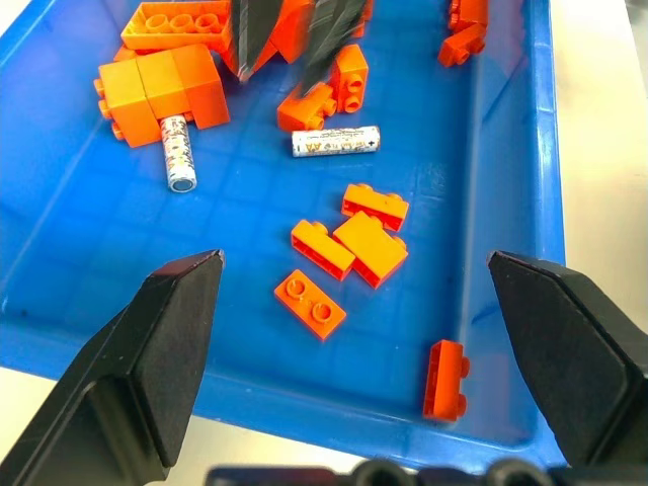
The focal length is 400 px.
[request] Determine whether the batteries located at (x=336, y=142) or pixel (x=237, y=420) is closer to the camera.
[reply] pixel (x=237, y=420)
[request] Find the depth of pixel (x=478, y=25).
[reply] 24.3 centimetres
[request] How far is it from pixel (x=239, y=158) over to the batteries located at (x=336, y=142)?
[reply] 5.1 centimetres
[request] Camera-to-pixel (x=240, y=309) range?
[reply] 17.4 centimetres
